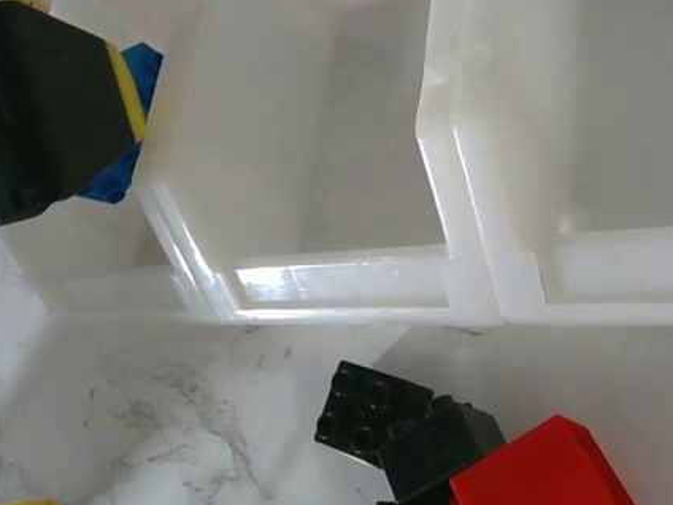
camera-to-surface at [580, 275] distance (cm)	17.0
camera-to-surface at [602, 308] distance (cm)	17.1
nearer to lens (the surface at [156, 437] / the surface at [421, 447])	surface at [421, 447]
distance camera to the surface at [394, 202] (cm)	26.4
direct distance the surface at [394, 202]–the surface at [145, 356] (cm)	15.7
camera-to-surface at [70, 346] distance (cm)	36.7
the surface at [145, 356] camera depth (cm)	32.6
